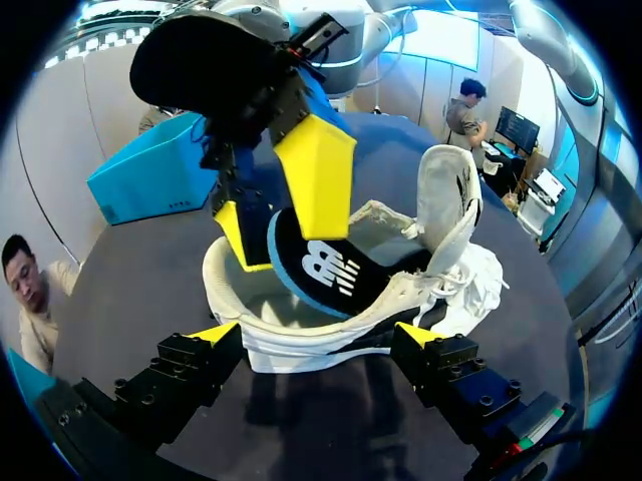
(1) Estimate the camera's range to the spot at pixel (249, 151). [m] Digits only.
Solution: 0.116
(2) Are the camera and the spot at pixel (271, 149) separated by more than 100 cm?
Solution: Nope.
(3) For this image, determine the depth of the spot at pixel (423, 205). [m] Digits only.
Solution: 0.130
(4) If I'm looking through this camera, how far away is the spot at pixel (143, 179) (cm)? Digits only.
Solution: 27.0
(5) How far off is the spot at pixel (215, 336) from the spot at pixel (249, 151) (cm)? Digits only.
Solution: 10.4
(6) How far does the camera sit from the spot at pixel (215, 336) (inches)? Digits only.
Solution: 3.0
